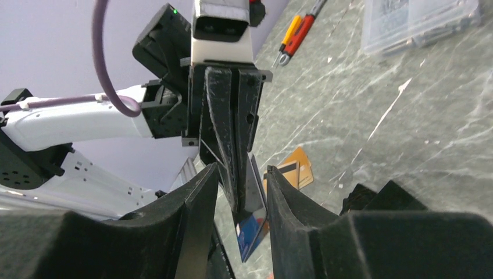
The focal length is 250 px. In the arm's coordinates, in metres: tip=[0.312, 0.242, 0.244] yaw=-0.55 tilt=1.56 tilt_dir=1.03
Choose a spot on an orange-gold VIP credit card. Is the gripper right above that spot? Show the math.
Orange-gold VIP credit card: pixel (298, 156)
Going straight down, the gripper lands at: (413, 245)
Error right in the image: about -0.128 m
Error up in the image: about 0.183 m
Image right, in the arm's axes = (cos(yaw), sin(yaw)) = (cos(-0.55), sin(-0.55)) = (0.853, -0.523)
Image up, in the arm's axes = (-sin(yaw), cos(yaw)) = (0.523, 0.853)
Move = error right * image right + error up * image up = -0.128 * (0.853, -0.523) + 0.183 * (0.523, 0.853) = (-0.013, 0.223) m
Goal = tip + move = (0.312, 0.242) + (-0.013, 0.223) = (0.299, 0.465) m
Length of the move = sqrt((-0.013)^2 + 0.223^2) = 0.223 m
Lined up (within 0.02 m)? 0.223 >= 0.02, so no
